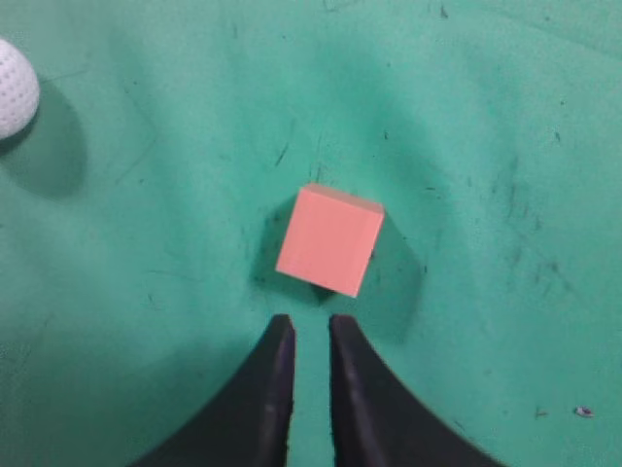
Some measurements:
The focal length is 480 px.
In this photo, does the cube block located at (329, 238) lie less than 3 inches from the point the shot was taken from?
No
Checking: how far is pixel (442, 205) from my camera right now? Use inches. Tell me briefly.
Roughly 7.5 inches.
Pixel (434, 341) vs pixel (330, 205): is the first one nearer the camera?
No
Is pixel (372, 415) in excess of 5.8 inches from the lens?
No
